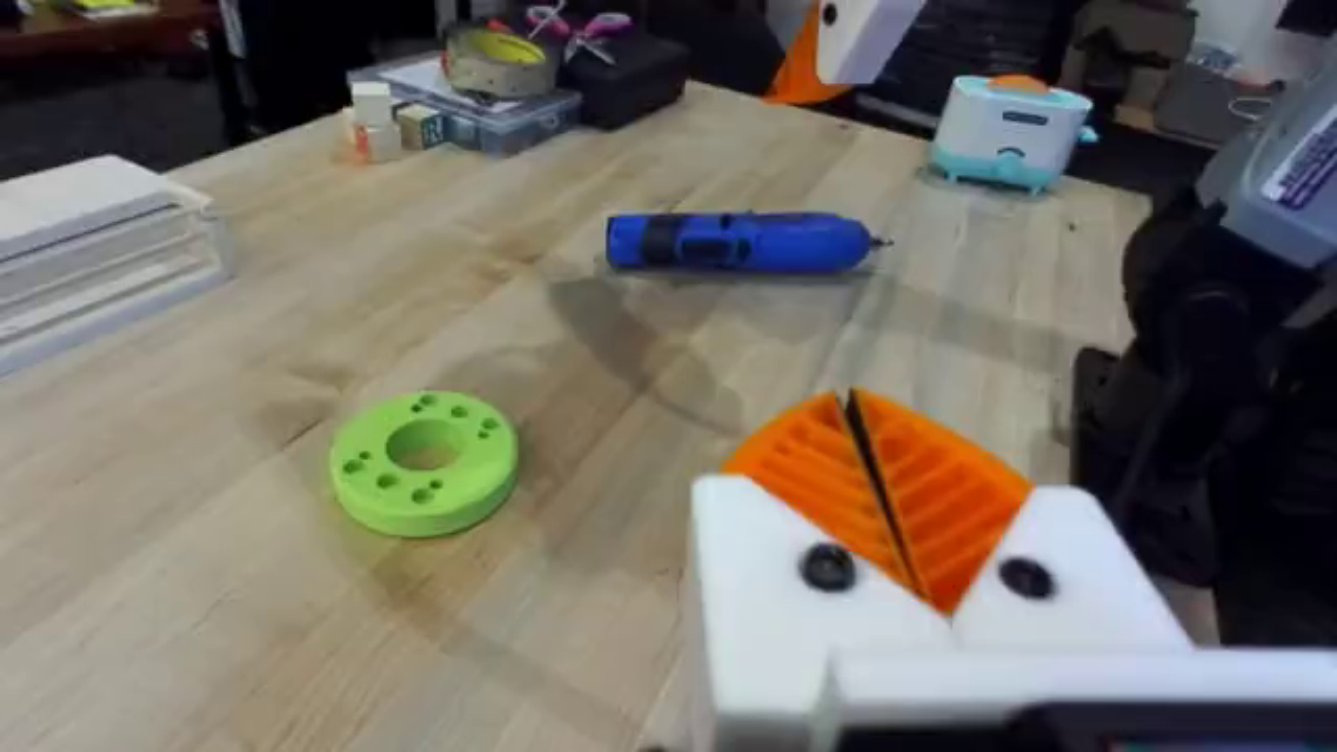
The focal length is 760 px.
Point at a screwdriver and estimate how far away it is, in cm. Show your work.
Position in the image: (736, 243)
Opposite edges: (606, 243), (886, 243)
Size in pixels = 886 − 606 = 280 px
Physical size ≈ 22.0 cm
Depth = focal length × physical size / size in pixels = 760 × 22.0 / 280 = 59.7 cm
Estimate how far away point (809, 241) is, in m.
0.561
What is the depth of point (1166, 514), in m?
0.398
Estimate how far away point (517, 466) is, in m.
0.381
